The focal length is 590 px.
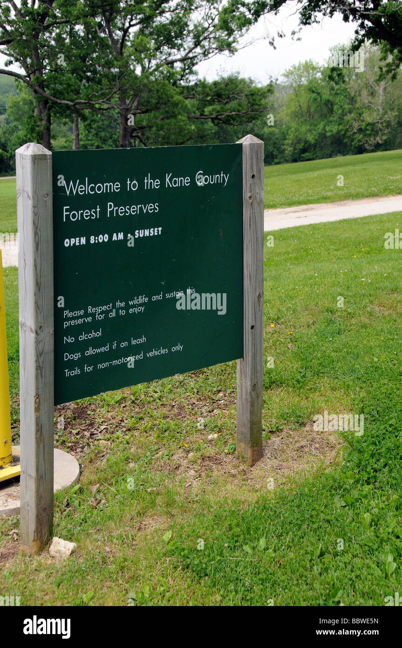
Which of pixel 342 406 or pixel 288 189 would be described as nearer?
pixel 342 406

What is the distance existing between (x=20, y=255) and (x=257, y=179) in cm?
168

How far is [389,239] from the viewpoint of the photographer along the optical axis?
9.92 metres

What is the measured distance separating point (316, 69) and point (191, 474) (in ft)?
250

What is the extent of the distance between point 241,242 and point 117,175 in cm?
103

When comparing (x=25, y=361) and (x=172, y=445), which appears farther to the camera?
(x=172, y=445)

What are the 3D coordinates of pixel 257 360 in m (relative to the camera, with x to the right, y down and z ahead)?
(0.39, 0.25, 4.02)

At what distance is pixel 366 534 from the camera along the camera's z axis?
3082 mm

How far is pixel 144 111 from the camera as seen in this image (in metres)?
27.1

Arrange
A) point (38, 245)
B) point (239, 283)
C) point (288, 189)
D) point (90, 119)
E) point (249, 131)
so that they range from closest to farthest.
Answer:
point (38, 245), point (239, 283), point (288, 189), point (90, 119), point (249, 131)

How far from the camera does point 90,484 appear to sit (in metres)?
3.94

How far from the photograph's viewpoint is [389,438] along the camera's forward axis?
395 centimetres

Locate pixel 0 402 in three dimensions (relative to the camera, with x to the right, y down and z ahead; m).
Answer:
(-1.30, 0.51, 3.83)

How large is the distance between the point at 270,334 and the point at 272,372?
94cm

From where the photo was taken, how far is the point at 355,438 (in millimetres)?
4035

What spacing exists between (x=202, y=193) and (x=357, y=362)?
2.37 m

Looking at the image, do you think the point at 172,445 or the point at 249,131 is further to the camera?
the point at 249,131

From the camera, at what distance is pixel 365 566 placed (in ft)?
9.43

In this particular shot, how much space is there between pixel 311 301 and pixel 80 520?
415 centimetres

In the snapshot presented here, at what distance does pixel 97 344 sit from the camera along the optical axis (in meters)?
3.23

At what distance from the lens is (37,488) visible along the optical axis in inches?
121

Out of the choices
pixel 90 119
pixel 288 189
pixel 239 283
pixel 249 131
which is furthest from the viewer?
pixel 249 131

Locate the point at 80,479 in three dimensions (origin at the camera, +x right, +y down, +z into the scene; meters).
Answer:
(-0.82, 1.05, 3.99)
